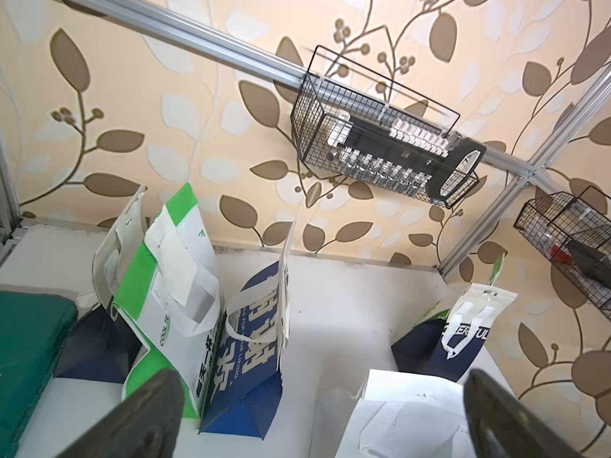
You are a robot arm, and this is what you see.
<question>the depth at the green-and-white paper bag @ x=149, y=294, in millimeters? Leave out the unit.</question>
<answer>327</answer>
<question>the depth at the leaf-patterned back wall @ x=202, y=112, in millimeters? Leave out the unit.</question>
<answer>549</answer>
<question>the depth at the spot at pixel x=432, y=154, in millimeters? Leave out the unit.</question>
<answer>508</answer>
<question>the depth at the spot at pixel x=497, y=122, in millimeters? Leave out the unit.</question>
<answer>684</answer>
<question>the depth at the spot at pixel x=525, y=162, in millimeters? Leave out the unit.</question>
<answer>772</answer>
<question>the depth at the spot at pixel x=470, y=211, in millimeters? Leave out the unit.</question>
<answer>877</answer>
